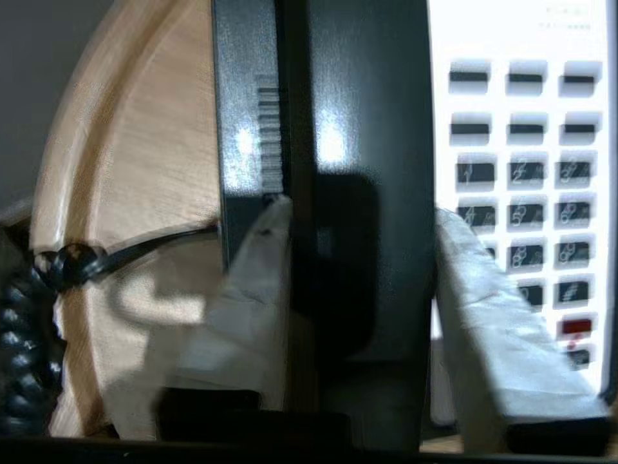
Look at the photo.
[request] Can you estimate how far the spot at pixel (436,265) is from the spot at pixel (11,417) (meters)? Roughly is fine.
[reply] 0.14 meters
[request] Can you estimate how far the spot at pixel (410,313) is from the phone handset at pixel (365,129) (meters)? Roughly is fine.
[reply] 0.04 meters
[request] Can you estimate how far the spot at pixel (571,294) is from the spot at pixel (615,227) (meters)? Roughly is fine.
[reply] 0.03 meters
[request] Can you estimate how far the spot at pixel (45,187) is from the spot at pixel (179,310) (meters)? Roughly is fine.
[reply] 0.06 meters
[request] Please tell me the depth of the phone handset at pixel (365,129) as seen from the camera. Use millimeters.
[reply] 95 millimeters
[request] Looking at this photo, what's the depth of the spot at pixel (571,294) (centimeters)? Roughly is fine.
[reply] 16 centimeters
